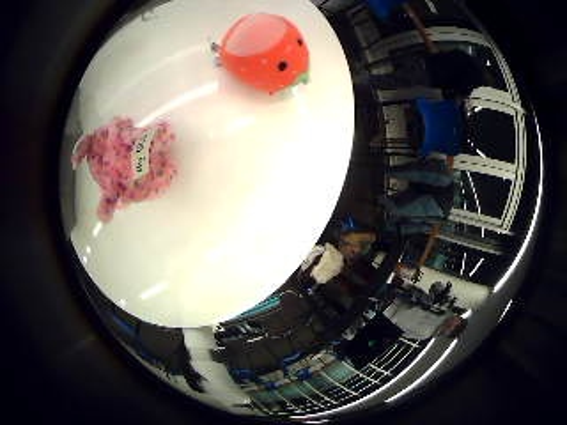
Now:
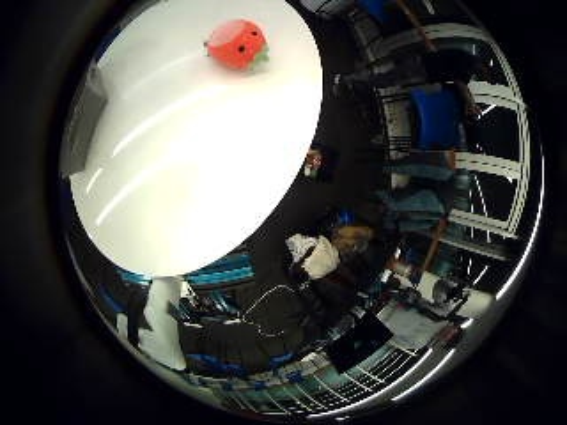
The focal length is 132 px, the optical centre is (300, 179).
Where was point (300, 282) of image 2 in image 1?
[307, 287]
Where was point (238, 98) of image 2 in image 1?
[270, 134]
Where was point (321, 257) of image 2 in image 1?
[328, 264]
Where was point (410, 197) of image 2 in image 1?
[411, 202]
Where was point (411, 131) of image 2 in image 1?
[409, 134]
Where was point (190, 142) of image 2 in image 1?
[213, 200]
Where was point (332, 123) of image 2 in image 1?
hidden
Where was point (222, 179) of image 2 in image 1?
[259, 236]
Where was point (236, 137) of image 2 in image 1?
[272, 187]
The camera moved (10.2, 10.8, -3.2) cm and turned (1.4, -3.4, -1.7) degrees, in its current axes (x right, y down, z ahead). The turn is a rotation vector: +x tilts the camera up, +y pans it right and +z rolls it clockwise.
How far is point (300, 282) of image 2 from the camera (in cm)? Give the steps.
In image 1: (307, 287)
Lens distortion: too large to triangulate
Depth ≈ 104.7 cm
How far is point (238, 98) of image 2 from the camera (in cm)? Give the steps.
In image 1: (270, 134)
Lens distortion: too large to triangulate
Depth ≈ 24.6 cm
